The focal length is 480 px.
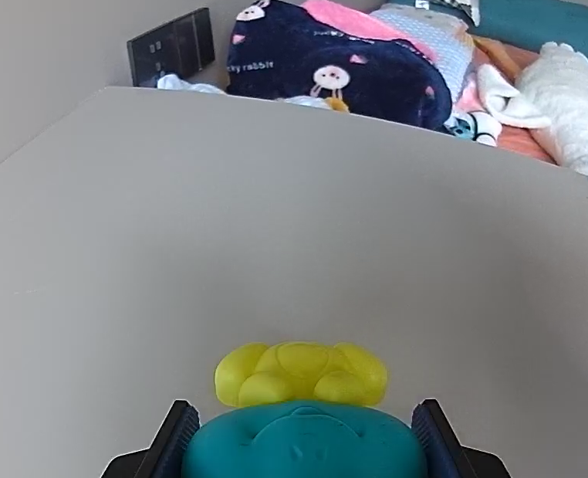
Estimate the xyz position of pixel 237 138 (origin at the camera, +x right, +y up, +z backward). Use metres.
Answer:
(-0.045, 0.081, -0.375)

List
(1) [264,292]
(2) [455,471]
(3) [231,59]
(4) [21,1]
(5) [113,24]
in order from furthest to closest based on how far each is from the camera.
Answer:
(3) [231,59], (5) [113,24], (4) [21,1], (1) [264,292], (2) [455,471]

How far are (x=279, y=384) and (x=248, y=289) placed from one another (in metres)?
0.14

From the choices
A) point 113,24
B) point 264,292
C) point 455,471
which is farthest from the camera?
point 113,24

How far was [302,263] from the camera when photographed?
0.26 m

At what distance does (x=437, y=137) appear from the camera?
14.92 inches

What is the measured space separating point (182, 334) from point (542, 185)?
285 mm

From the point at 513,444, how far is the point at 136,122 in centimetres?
38.3

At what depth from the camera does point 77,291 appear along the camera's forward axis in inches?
9.76

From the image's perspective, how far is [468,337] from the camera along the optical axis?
0.22m

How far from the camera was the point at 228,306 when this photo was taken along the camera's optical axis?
23.9 centimetres

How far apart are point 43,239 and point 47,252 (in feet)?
0.05

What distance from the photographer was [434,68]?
0.59 meters

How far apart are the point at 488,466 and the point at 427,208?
0.24 m

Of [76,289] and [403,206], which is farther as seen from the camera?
[403,206]

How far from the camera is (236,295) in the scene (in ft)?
0.80

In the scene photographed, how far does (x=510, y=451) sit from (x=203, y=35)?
624 mm

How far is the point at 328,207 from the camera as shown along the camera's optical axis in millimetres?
302

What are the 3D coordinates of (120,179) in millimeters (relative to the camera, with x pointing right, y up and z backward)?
(-127, 46, -335)

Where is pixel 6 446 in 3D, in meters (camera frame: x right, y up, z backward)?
(-0.133, -0.089, -0.173)

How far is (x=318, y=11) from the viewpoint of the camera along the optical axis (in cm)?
62.4

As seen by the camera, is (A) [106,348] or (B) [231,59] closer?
(A) [106,348]

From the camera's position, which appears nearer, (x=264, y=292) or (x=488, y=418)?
(x=488, y=418)
